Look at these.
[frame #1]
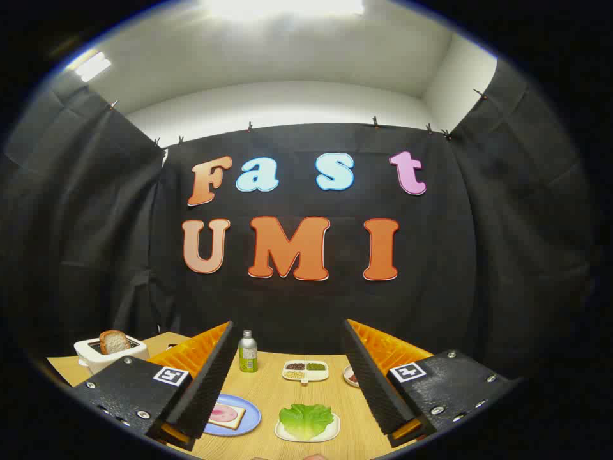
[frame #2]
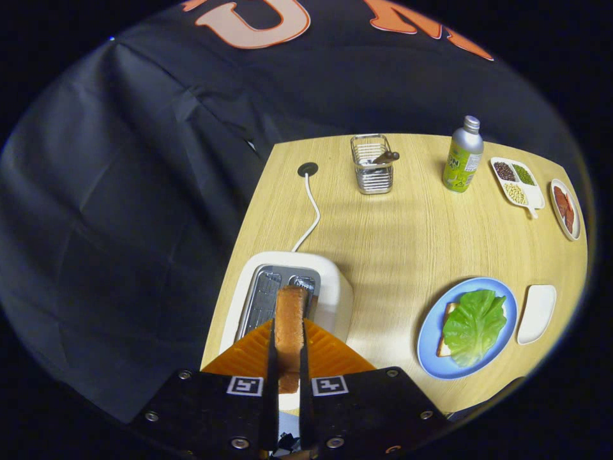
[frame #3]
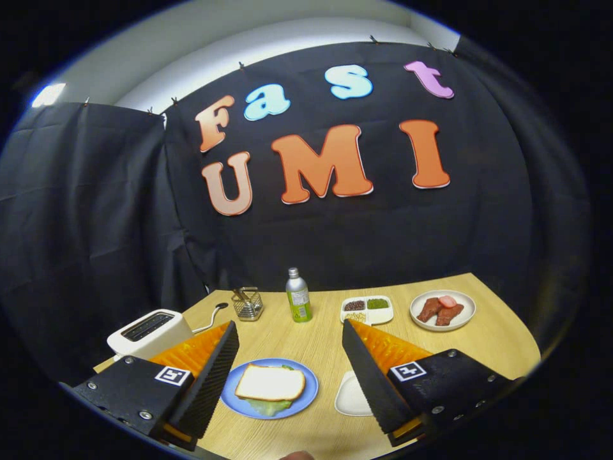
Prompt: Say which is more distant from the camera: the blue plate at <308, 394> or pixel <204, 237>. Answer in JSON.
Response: {"answer": "pixel <204, 237>"}

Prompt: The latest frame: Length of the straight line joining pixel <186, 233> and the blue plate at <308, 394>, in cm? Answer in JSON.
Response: {"answer_cm": 117.8}

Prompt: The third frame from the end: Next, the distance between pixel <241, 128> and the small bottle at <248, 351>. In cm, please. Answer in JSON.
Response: {"answer_cm": 154.5}

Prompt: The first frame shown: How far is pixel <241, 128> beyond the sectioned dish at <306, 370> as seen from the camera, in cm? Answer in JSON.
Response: {"answer_cm": 72.6}

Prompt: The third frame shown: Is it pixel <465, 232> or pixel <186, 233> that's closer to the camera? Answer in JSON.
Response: {"answer": "pixel <465, 232>"}

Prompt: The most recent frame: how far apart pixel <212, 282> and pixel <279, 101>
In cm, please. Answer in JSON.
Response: {"answer_cm": 121.3}

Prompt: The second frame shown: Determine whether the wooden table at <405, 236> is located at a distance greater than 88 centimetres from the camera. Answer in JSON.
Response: {"answer": false}

